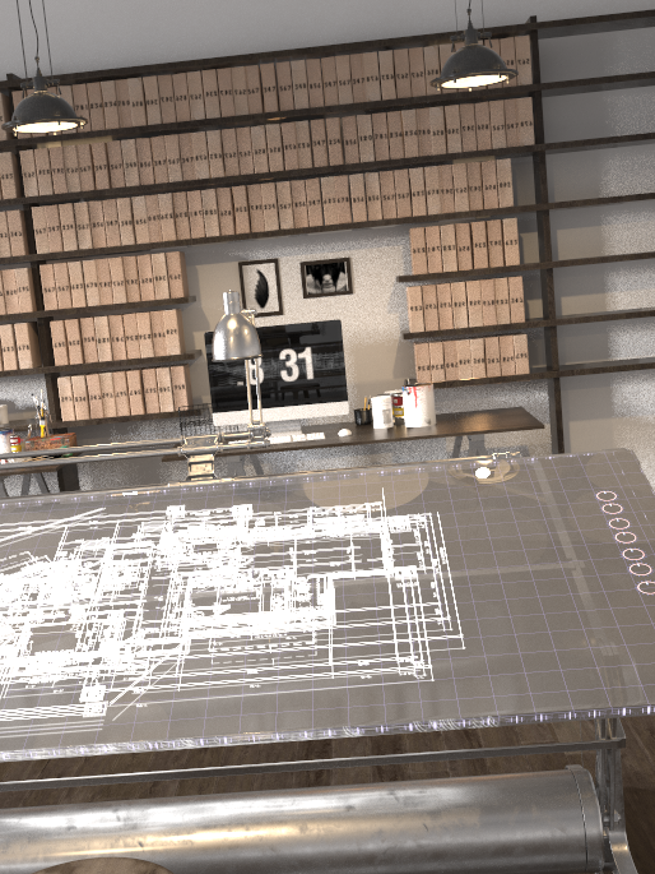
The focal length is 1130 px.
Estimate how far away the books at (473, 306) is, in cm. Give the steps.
Edges: (472, 280), (475, 326)
Actual size ≈ 22.5 cm
Size in the image = sqrt((475 - 472)^2 + (326 - 280)^2) = 46 px
Depth = focal length * actual size / size in the image = 1130 * 22.5 / 46 = 552.7 cm
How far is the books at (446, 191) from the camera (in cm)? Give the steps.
Edges: (445, 164), (447, 213)
Actual size ≈ 23.2 cm
Size in the image = sqrt((447 - 445)^2 + (213 - 164)^2) = 49 px
Depth = focal length * actual size / size in the image = 1130 * 23.2 / 49 = 535.0 cm
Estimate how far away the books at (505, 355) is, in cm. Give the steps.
Edges: (505, 335), (508, 376)
Actual size ≈ 20.3 cm
Size in the image = sqrt((508 - 505)^2 + (376 - 335)^2) = 41 px
Depth = focal length * actual size / size in the image = 1130 * 20.3 / 41 = 559.5 cm
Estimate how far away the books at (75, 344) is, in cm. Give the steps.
Edges: (72, 318), (75, 364)
Actual size ≈ 22.7 cm
Size in the image = sqrt((75 - 72)^2 + (364 - 318)^2) = 46 px
Depth = focal length * actual size / size in the image = 1130 * 22.7 / 46 = 557.6 cm
